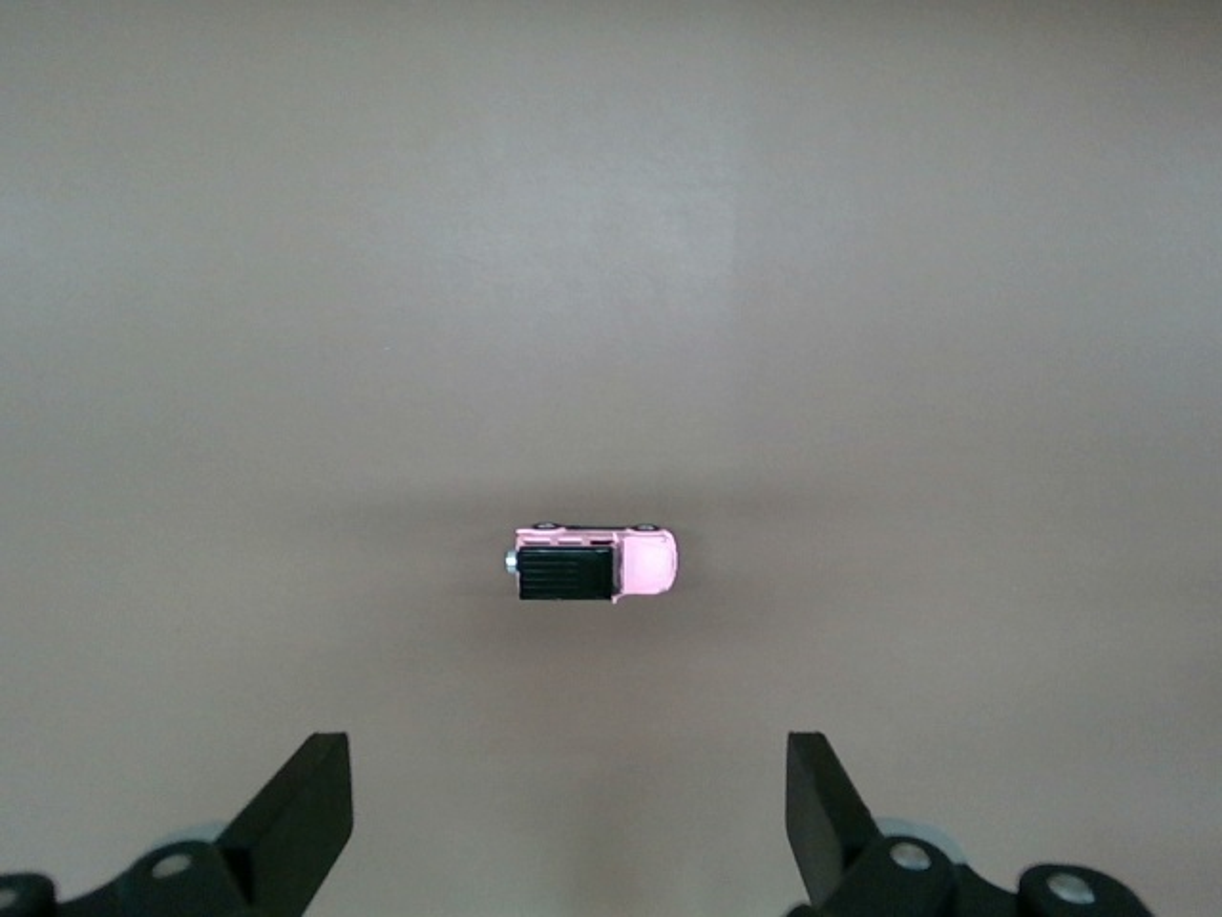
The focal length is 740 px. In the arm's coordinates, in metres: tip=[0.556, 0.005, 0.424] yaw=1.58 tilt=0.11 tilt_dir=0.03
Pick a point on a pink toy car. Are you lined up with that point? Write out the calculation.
Pink toy car: at (562, 562)
Going straight down, the gripper lands at: (602, 438)
Offset right in the picture ≈ -0.032 m
Offset up in the picture ≈ -0.086 m
Picture right, in the arm's axes = (cos(yaw), sin(yaw)) = (cos(1.58), sin(1.58)) = (-0.009, 1.000)
Picture up, in the arm's axes = (-sin(yaw), cos(yaw)) = (-1.000, -0.009)
Move = offset right × picture right + offset up × picture up = -0.032 × (-0.009, 1.000) + (-0.086) × (-1.000, -0.009) = (0.086, -0.031) m
New position = tip + move = (0.556, 0.005) + (0.086, -0.031) = (0.642, -0.026) m
Length of the move = √(0.086² + (-0.031)²) = 0.091 m
Lined up (within 0.02 m)? 0.091 ≥ 0.02, so no
